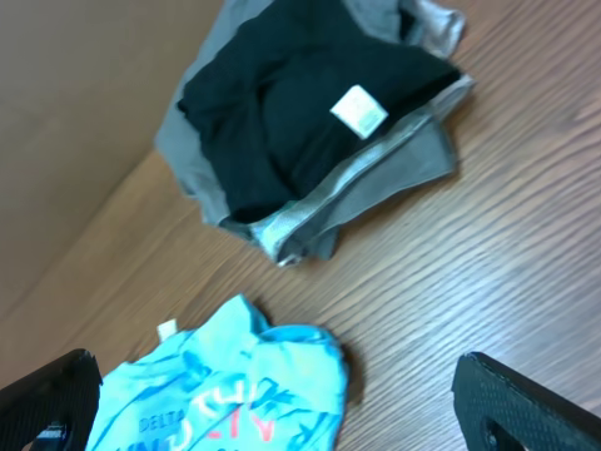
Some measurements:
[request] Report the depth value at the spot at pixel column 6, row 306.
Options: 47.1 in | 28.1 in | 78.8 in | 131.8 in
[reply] 28.1 in
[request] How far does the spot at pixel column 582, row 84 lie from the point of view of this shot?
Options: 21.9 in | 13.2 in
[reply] 13.2 in
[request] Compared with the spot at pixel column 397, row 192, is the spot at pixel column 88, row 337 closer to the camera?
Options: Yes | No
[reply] No
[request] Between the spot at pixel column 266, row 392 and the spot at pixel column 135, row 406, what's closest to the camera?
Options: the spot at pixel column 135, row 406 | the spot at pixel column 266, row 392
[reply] the spot at pixel column 266, row 392
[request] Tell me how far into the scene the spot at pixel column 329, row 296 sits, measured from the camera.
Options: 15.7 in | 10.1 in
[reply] 15.7 in
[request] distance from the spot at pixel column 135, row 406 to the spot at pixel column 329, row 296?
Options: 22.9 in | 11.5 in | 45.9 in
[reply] 11.5 in
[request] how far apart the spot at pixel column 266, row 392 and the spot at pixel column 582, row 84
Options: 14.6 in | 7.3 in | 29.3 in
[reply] 14.6 in
